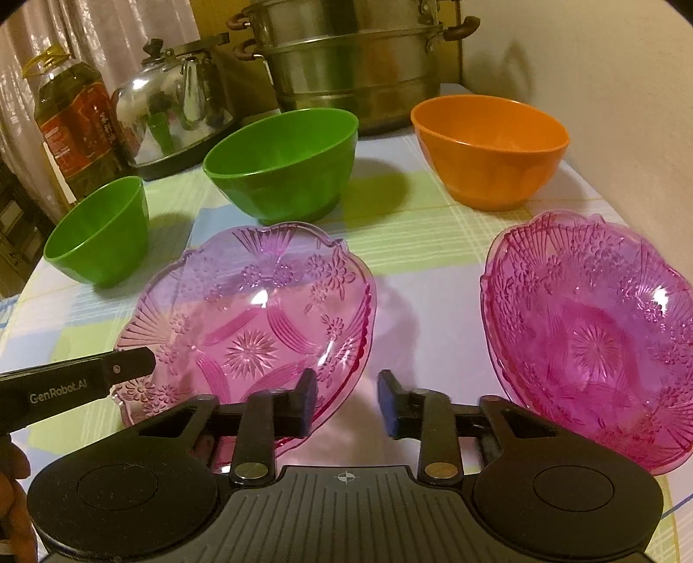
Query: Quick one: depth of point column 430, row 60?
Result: Roughly 34.4 centimeters
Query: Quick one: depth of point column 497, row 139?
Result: Roughly 29.5 centimeters
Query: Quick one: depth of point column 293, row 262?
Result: Roughly 23.4 centimeters
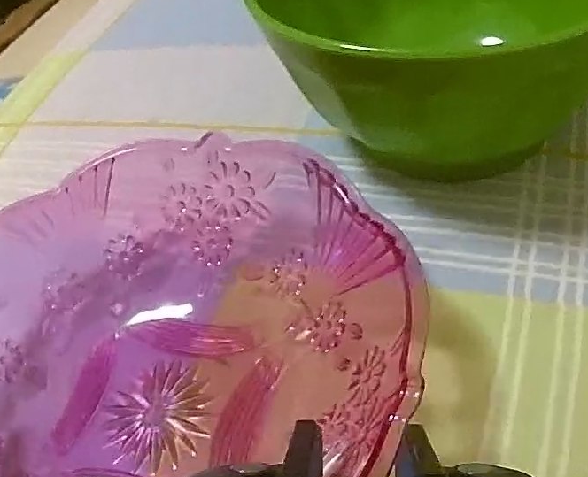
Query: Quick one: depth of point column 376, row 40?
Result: Roughly 29.8 centimeters
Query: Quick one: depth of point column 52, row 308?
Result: Roughly 20.4 centimeters
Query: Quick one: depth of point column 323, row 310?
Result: Roughly 18.0 centimeters
